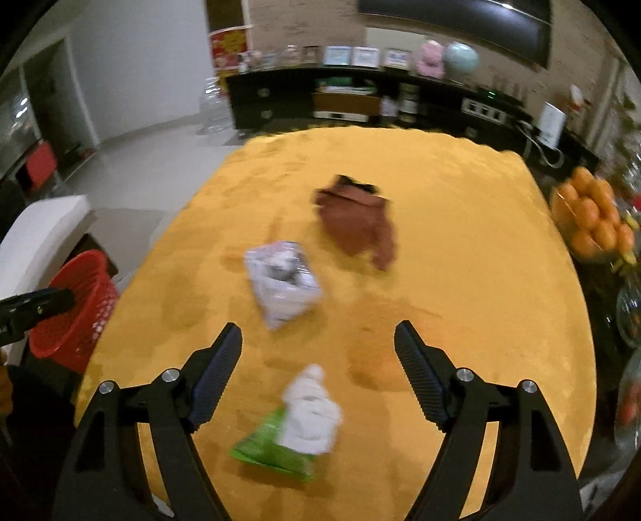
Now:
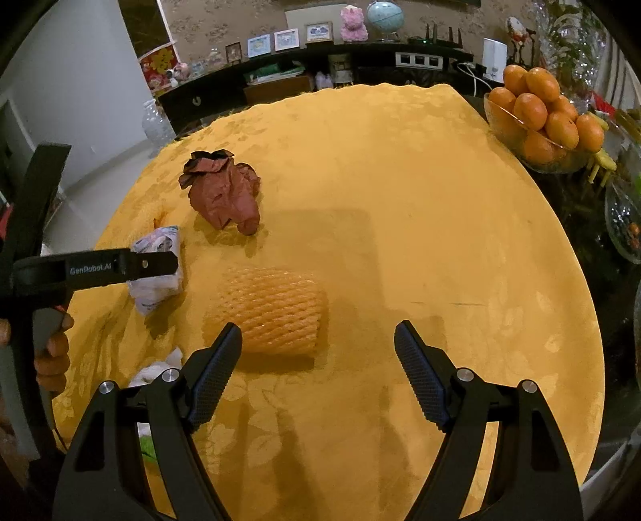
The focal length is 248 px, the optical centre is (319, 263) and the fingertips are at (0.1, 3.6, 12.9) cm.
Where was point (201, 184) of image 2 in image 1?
[340, 208]
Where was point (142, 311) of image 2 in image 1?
[271, 323]
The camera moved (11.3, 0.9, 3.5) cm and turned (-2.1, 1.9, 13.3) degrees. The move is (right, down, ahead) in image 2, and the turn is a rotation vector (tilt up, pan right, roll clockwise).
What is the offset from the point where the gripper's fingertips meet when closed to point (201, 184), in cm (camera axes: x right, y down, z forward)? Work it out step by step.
Match in image 1: (340, 208)
Lens distortion: too large to triangulate
Depth: about 20.1 cm
Right of the camera: about -10.8 cm
Down from the camera: about -7.3 cm
Offset = (right, down, depth) - fingertips = (-10.8, -7.3, 20.1) - (0.1, 3.6, 12.9) = (-10.9, -10.9, 7.2) cm
Between the fingers? no
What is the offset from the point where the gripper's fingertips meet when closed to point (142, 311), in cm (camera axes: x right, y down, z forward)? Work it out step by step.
Match in image 1: (271, 323)
Lens distortion: too large to triangulate
Depth: about 16.5 cm
Right of the camera: about -14.7 cm
Down from the camera: about 4.0 cm
Offset = (right, down, depth) - fingertips = (-14.7, 4.0, 16.5) - (0.1, 3.6, 12.9) = (-14.8, 0.4, 3.6) cm
Between the fingers? no
